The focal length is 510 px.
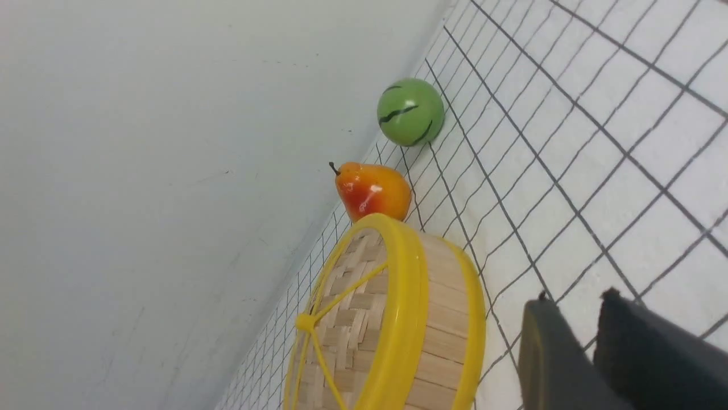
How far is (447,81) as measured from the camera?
58.3 centimetres

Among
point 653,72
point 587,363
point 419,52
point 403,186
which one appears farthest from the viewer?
point 419,52

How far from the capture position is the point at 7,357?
803 millimetres

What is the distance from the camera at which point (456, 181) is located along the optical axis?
0.495m

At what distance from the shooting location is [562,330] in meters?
0.103

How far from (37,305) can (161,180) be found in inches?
11.00

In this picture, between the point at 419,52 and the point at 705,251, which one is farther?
the point at 419,52

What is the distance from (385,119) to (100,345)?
1.994 ft

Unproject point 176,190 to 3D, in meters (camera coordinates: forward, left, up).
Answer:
(0.742, 0.271, 0.027)

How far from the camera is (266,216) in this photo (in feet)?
2.591

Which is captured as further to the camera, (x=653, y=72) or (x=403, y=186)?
(x=403, y=186)

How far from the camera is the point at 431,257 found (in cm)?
42.3

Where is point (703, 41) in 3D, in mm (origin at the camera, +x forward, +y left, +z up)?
(286, -188, 93)

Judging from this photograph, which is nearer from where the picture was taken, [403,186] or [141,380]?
[403,186]

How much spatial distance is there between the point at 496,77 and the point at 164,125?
449mm

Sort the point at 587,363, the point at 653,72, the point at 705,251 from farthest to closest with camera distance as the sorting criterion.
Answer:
the point at 653,72, the point at 705,251, the point at 587,363

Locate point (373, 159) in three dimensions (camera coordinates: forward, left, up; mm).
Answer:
(734, -11, 70)

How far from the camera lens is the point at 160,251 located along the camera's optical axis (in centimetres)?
78.1

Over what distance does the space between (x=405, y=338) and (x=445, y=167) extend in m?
0.219

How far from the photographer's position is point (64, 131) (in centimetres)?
67.7

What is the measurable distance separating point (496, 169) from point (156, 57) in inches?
18.33

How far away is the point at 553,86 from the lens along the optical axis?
15.77 inches

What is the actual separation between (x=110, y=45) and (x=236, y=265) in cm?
35.9
